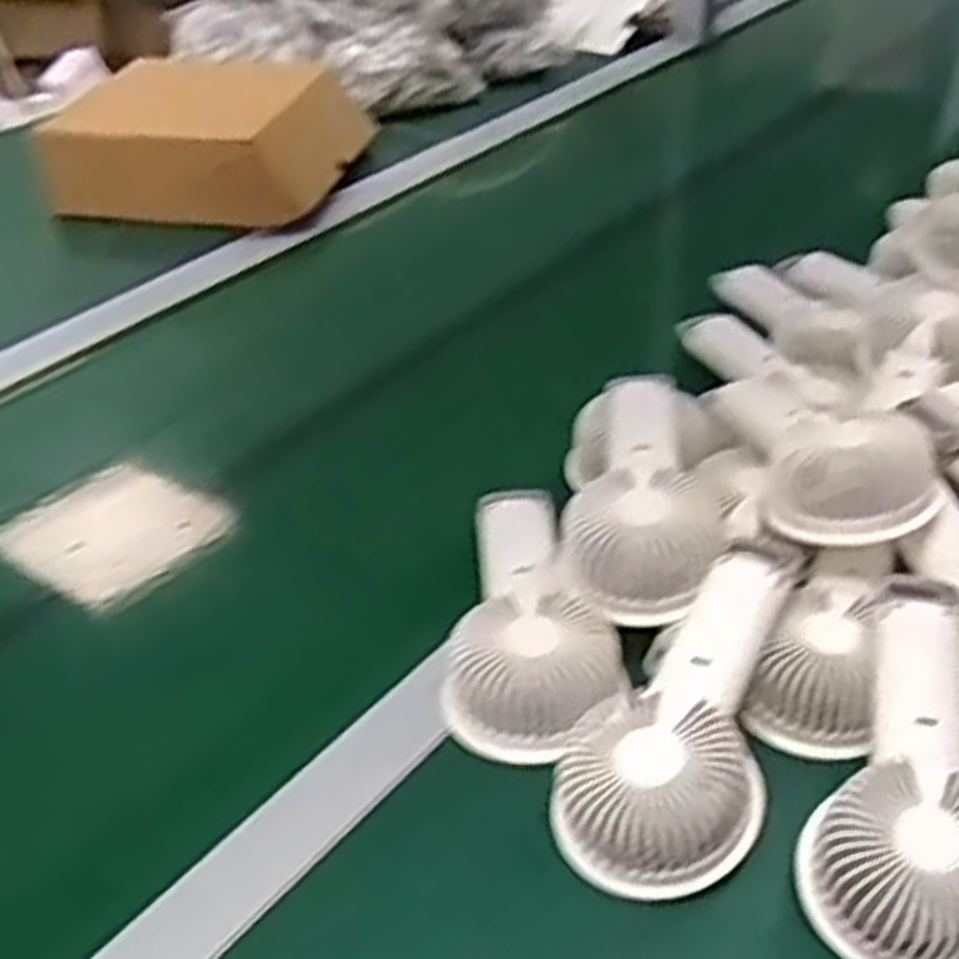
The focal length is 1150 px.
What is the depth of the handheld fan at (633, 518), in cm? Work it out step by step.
Opposite edges: (643, 376), (643, 629)
Real span ≈ 13.7 cm
Span in pixels = 629 - 376 = 253 px
Distance from the camera = focal length * real span / span in pixels = 1150 * 13.7 / 253 = 62.3 cm
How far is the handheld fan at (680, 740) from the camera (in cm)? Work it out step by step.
Opposite edges: (730, 550), (682, 899)
Real span ≈ 15.9 cm
Span in pixels = sqrt((730 - 682)^2 + (899 - 550)^2) = 352 px
Distance from the camera = focal length * real span / span in pixels = 1150 * 15.9 / 352 = 51.9 cm
